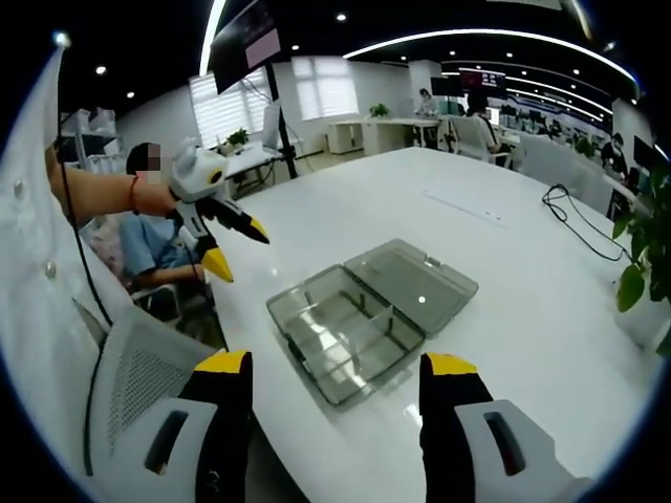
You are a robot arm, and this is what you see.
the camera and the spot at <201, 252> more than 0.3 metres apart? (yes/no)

No

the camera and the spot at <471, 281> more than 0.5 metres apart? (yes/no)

No

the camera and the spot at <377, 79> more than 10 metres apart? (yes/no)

No

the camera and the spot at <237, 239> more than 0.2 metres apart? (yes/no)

Yes

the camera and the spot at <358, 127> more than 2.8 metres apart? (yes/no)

Yes

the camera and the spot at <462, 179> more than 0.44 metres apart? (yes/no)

Yes

